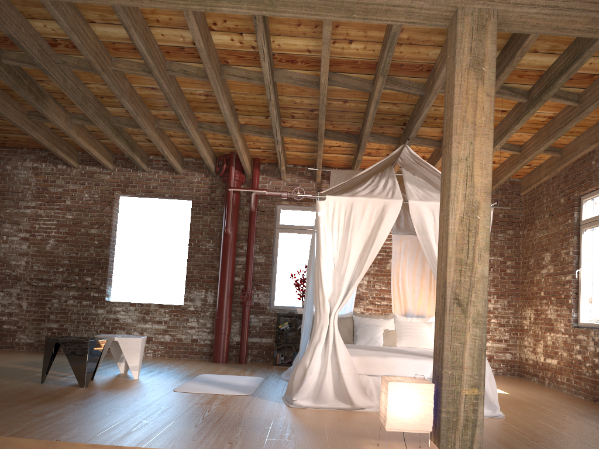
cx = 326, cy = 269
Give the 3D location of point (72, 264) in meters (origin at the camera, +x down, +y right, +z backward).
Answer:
(-0.08, -4.20, -8.57)

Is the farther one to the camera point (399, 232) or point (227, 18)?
point (399, 232)

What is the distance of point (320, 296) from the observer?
513cm

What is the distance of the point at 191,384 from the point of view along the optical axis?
19.2 feet

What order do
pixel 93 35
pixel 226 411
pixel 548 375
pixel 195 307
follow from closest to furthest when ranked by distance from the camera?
pixel 226 411, pixel 93 35, pixel 548 375, pixel 195 307

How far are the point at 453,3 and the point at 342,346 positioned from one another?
3.18 metres

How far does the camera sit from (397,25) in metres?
4.31

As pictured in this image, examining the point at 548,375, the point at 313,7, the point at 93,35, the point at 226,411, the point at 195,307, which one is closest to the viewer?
the point at 313,7

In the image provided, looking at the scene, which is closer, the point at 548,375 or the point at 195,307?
the point at 548,375

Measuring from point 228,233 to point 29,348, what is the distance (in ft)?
12.4

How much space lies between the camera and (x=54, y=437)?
3.43 metres

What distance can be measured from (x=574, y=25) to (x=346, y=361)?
343 centimetres

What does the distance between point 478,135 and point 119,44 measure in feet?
12.8

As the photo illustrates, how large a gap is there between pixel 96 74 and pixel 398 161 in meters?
3.64

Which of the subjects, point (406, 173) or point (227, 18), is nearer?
point (227, 18)

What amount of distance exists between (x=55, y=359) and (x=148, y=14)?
5095 millimetres

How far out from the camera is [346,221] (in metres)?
5.22

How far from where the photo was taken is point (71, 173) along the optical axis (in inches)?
342

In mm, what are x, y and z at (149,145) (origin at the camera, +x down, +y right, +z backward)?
(-1973, -2821, -8256)

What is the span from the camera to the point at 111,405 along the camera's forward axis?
4.55 metres

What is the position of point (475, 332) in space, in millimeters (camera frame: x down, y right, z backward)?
(423, 1006, -3451)

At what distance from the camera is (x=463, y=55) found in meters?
3.60

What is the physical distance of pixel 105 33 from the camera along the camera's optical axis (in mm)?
5135
